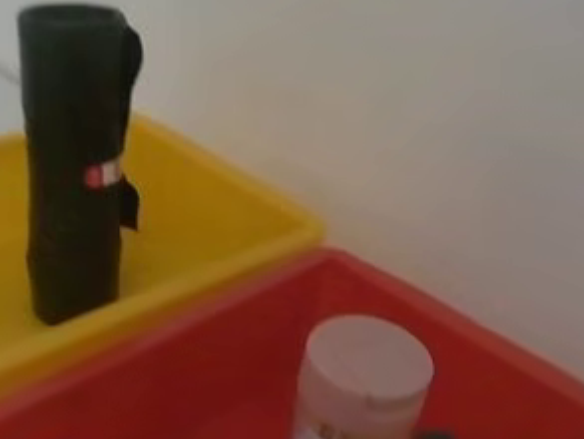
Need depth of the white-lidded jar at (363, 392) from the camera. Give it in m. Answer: 0.285 metres
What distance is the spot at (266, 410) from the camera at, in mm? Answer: 380 millimetres
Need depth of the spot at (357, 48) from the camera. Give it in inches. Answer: 17.2 inches
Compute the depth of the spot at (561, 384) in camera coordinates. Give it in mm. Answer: 329 millimetres
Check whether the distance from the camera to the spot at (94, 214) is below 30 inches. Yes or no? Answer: yes
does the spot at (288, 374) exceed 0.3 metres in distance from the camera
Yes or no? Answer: yes
